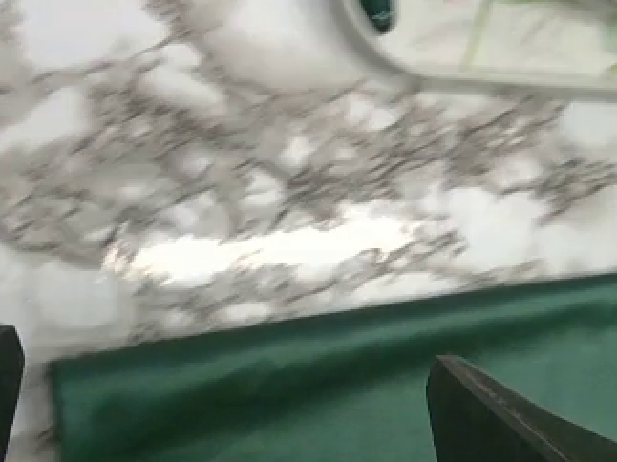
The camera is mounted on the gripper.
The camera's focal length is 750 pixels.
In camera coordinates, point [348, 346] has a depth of 311 millimeters.
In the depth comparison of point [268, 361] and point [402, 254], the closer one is point [268, 361].
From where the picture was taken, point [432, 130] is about 352 millimeters away.
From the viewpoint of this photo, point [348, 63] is 332 millimeters away.
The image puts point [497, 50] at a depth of 372 millimeters.
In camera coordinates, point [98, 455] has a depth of 253 millimeters.
